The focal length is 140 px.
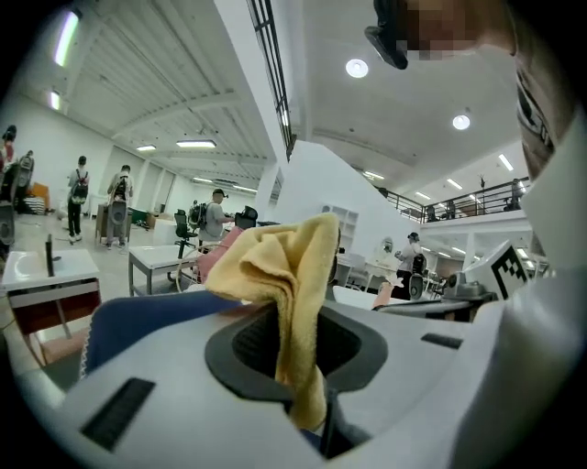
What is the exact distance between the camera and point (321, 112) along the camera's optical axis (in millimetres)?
4756

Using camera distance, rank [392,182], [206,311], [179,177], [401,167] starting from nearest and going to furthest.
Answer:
[206,311]
[179,177]
[401,167]
[392,182]

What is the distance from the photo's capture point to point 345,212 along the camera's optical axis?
11.167 feet

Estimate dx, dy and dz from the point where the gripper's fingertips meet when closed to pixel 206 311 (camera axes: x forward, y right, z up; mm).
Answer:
(122, -184, -111)

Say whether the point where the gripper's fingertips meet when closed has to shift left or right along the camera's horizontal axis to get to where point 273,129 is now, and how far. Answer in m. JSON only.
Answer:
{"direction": "left", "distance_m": 0.334}

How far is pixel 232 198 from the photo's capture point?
5202 millimetres

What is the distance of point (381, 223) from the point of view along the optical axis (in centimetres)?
350.3

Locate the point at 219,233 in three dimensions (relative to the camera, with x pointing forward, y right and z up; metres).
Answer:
(2.237, -1.272, -0.031)

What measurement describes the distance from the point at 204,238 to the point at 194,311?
2351 millimetres

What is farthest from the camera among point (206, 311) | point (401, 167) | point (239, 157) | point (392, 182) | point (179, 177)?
point (392, 182)

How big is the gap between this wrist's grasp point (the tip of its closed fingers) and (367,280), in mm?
3666

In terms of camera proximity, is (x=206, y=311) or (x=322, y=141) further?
(x=322, y=141)

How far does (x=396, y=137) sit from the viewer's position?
460.3 centimetres

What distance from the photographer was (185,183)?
14.919 feet

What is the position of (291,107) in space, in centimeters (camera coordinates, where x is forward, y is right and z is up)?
(418.0, -6.8, 467.5)

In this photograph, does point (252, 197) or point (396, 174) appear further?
point (396, 174)

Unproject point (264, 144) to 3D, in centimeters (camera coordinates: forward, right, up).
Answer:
(221.9, -50.9, 156.8)

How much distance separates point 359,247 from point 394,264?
3.898 feet

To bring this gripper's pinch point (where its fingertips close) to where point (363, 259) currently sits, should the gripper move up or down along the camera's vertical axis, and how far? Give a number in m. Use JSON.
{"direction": "down", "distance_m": 0.705}

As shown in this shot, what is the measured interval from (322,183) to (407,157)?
5958 millimetres

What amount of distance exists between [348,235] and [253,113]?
3200mm

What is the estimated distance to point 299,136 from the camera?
532.5 cm

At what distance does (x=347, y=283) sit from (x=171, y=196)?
22.583 ft

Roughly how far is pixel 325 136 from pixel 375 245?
19.575ft

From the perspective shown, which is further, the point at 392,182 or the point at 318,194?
the point at 392,182

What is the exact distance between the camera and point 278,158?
2754mm

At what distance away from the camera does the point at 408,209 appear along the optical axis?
5.169 meters
